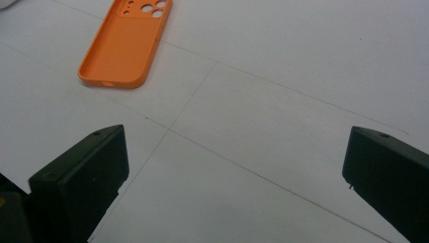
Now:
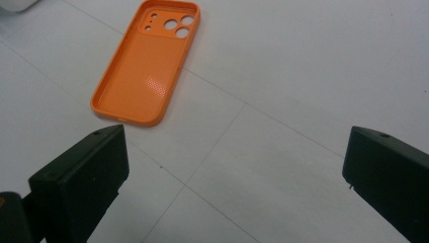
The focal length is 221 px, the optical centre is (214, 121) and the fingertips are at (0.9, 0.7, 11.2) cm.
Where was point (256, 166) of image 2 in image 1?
[230, 107]
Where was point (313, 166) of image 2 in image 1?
[277, 102]
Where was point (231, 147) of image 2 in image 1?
[207, 95]
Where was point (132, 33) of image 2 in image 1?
[112, 17]
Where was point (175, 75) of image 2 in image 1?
[153, 45]
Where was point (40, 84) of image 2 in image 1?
[28, 65]
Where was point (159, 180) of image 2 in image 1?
[145, 128]
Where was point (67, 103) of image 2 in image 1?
[55, 78]
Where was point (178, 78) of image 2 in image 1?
[156, 47]
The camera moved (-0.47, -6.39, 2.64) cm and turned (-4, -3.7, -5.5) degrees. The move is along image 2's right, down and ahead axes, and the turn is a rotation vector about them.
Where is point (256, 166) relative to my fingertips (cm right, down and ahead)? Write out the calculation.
Same point in image 1: (230, 107)
Lens distortion: small
Corrected for the turn = (230, 107) rotated by (4, 3.7, 5.5) degrees = (247, 94)
Disparity in y = 94 - 166 = -72 px
Pixels from centre = 94 - 121 = -27 px
Depth = (focal length * move down - pixels from centre * move ahead) / disparity = (221 * (-6.39) - (-27) * 2.64) / (-72) = (-1412.19 - (-71.28)) / (-72) = -1340.91 / (-72) = 18.6 cm
Right of the camera = (x - centre x) * depth / focal length = (256 - 214) * 18.6 / 221 = 3.5 cm
Down from the camera = (y - centre y) * depth / focal length = (166 - 121) * 18.6 / 221 = 3.8 cm
Offset = (right, down, depth) - fingertips = (3.5, 3.8, 18.6) - (0.9, 0.7, 11.2) = (2.6, 3.1, 7.4) cm
Would the fingertips close on that exact spot? no
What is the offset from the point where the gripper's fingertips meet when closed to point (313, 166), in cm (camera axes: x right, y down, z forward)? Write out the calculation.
Same point in image 1: (277, 102)
Lens distortion: small
Corrected for the turn = (277, 102) rotated by (4, 3.7, 5.5) degrees = (296, 93)
Disparity in y = 93 - 166 = -73 px
Pixels from centre = 93 - 121 = -28 px
Depth = (focal length * move down - pixels from centre * move ahead) / disparity = (221 * (-6.39) - (-28) * 2.64) / (-73) = (-1412.19 - (-73.92)) / (-73) = -1338.27 / (-73) = 18.3 cm
Right of the camera = (x - centre x) * depth / focal length = (313 - 214) * 18.3 / 221 = 8.2 cm
Down from the camera = (y - centre y) * depth / focal length = (166 - 121) * 18.3 / 221 = 3.7 cm
Offset = (right, down, depth) - fingertips = (8.2, 3.7, 18.3) - (0.9, 0.7, 11.2) = (7.3, 3.0, 7.1) cm
Would the fingertips close on that exact spot? no
